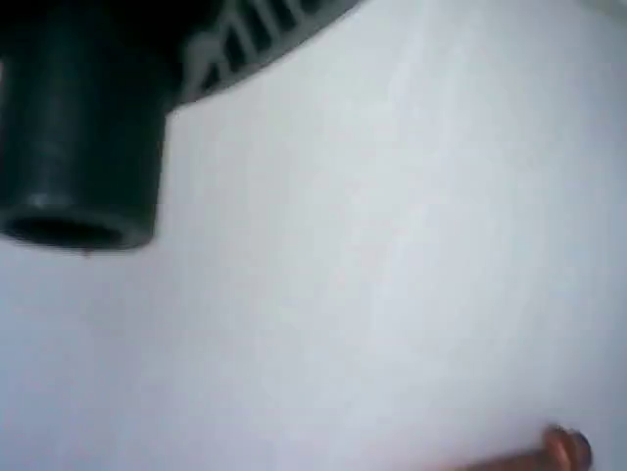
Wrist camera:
Along the camera's viewing axis, point x=282, y=72 is 176 millimetres out.
The segment joining point x=282, y=72 and point x=230, y=193 has a length of 53 millimetres.
The distance from the camera to point x=54, y=316 comes out to 176 millimetres.
The estimated distance from point x=288, y=89 to point x=54, y=316 is 129 millimetres.
